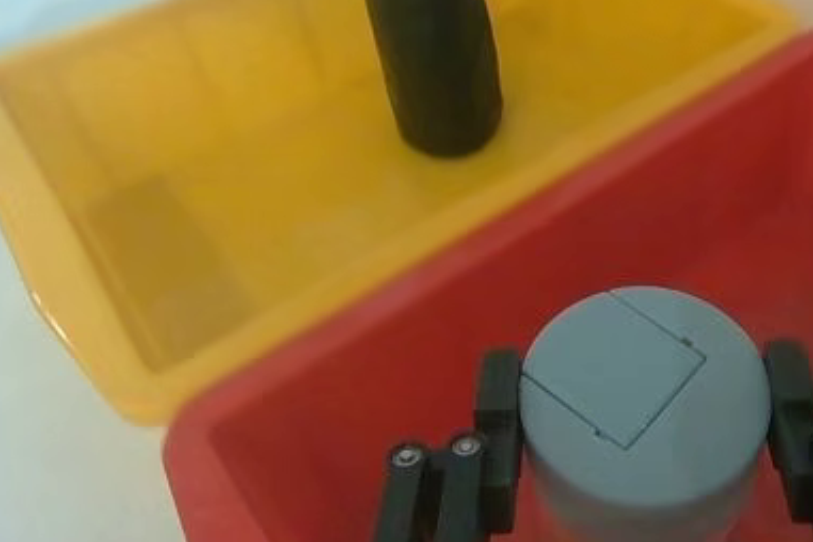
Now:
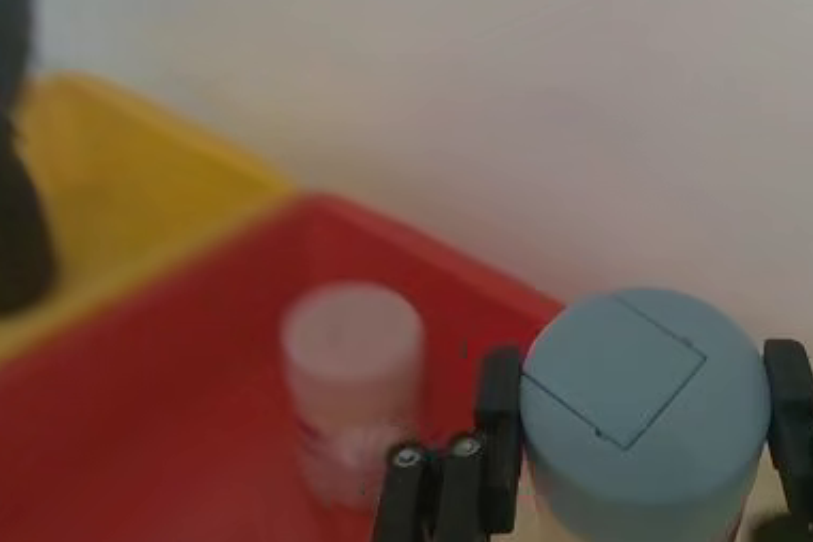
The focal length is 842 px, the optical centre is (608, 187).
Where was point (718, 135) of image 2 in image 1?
out of view
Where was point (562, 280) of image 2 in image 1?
out of view
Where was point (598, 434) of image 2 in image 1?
moved
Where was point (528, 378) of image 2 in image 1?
on the gripper
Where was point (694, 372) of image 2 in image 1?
moved
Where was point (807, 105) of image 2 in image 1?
out of view
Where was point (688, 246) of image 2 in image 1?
out of view
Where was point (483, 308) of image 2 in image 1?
out of view
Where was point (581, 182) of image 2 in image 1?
out of view
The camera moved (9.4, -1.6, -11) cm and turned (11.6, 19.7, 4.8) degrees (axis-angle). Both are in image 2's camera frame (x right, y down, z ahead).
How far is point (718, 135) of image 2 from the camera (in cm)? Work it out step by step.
Match in image 1: out of view, so can't triangulate
Depth ≈ 37.8 cm
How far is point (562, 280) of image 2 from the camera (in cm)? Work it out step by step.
Match in image 1: out of view, so can't triangulate
Depth ≈ 46.7 cm
